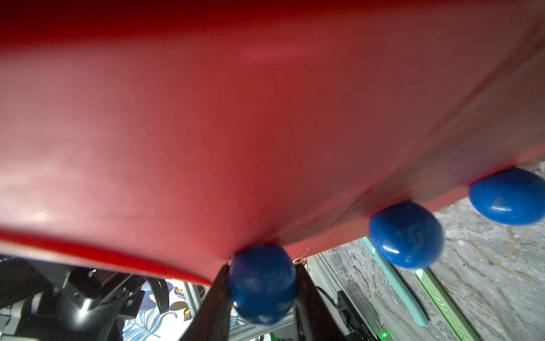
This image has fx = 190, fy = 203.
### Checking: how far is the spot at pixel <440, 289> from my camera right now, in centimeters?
20.0 cm.

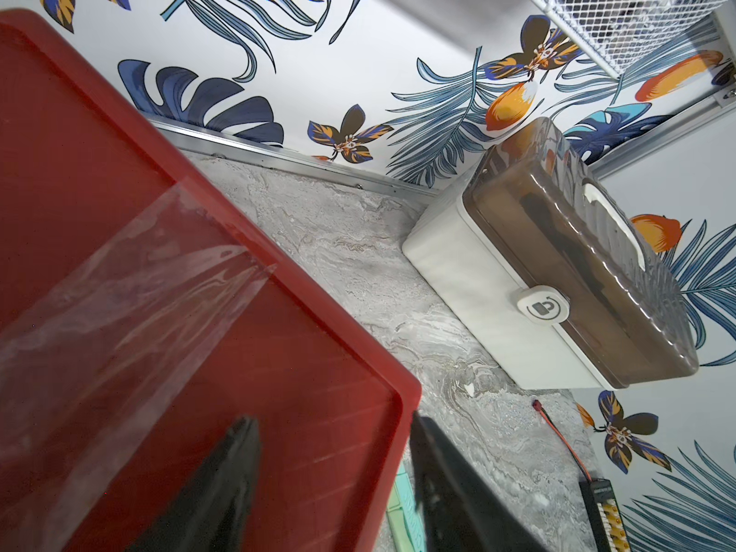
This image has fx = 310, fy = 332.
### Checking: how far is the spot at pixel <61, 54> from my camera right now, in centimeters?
11.4 cm.

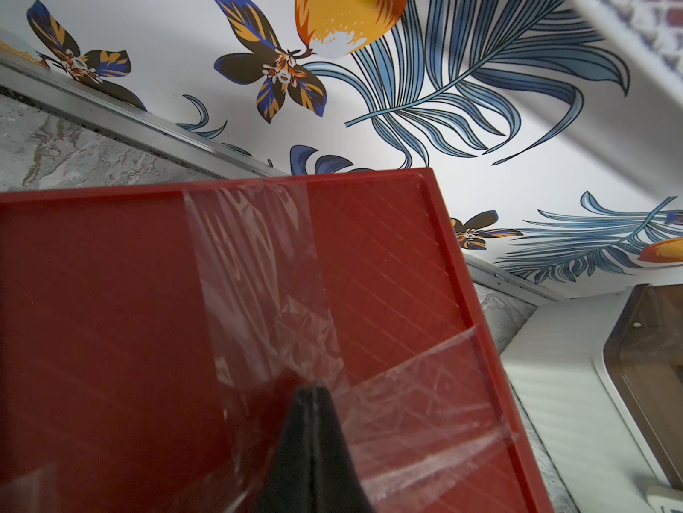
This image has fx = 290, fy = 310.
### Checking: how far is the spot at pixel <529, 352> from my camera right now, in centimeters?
42.8 cm.

